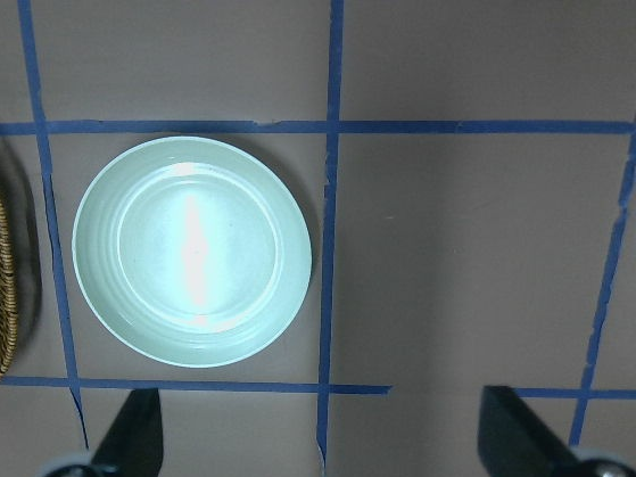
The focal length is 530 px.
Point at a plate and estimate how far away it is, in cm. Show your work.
Position in the image: (192, 255)
Edge pixels: (106, 166), (276, 337)
Apparent size = √((276 - 106)² + (337 - 166)²) = 241 px
Real size ≈ 19.7 cm
Distance from the camera = focal length · real size / apparent size = 530 · 19.7 / 241 = 43.3 cm
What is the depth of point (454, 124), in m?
0.42
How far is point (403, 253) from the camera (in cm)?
45.3
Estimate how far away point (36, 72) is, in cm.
42.2
